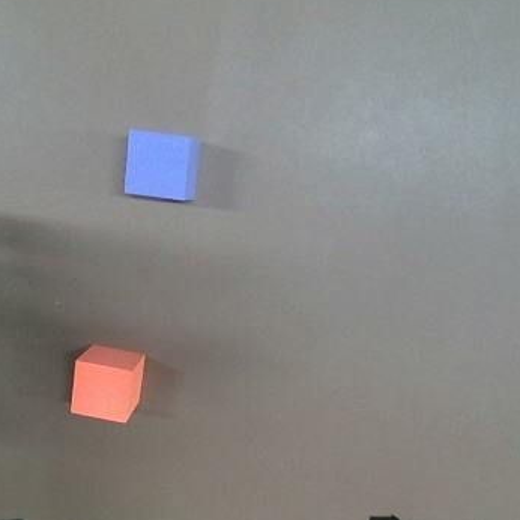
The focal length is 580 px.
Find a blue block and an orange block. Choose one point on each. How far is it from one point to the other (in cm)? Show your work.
Blue block: pixel (161, 160), depth: about 55.5 cm
Orange block: pixel (107, 377), depth: about 60.7 cm
Offset in the image plane: about 22.3 cm
Depth offset = 60.7 - 55.5 = 5.2 cm
Distance = sqrt(offset in the image plane^2 + depth offset^2) = sqrt(22.3^2 + 5.2^2) = 22.9 cm
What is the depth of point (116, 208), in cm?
62.9
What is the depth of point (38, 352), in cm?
67.7
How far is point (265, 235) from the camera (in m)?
0.62
